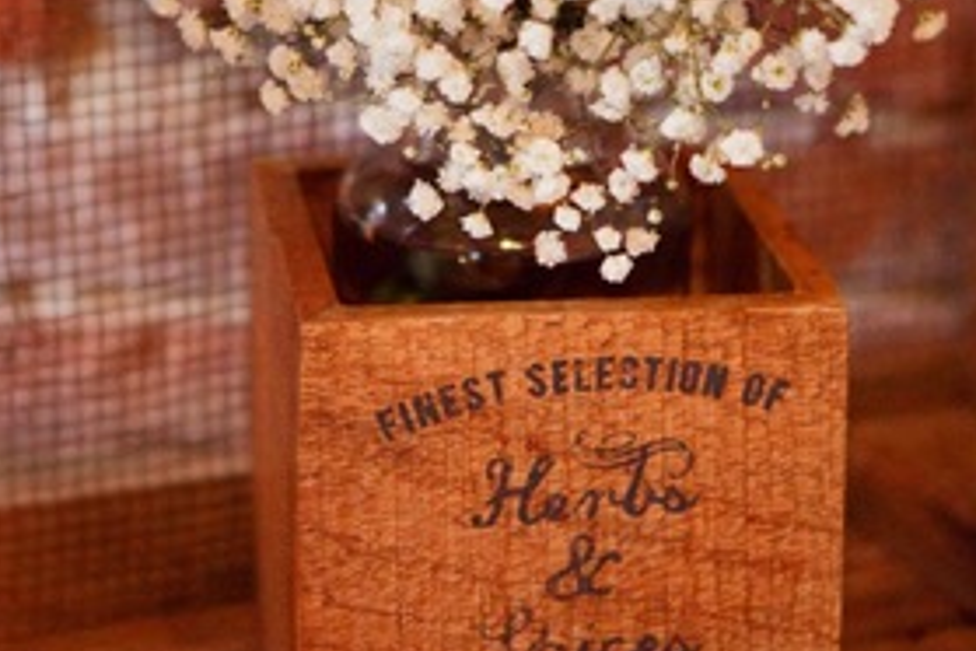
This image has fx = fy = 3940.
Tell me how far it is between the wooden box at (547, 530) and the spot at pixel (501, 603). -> About 1.8 centimeters.
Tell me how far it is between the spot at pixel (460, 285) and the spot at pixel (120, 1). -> About 12.7 centimeters.
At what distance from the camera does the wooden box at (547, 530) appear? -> About 80.7 centimeters.
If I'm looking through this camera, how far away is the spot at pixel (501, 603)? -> About 81.0 centimeters.
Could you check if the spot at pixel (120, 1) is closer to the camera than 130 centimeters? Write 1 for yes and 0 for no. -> 1
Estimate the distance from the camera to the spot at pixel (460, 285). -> About 83.2 centimeters.
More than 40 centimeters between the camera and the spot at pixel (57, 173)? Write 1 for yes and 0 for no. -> 1
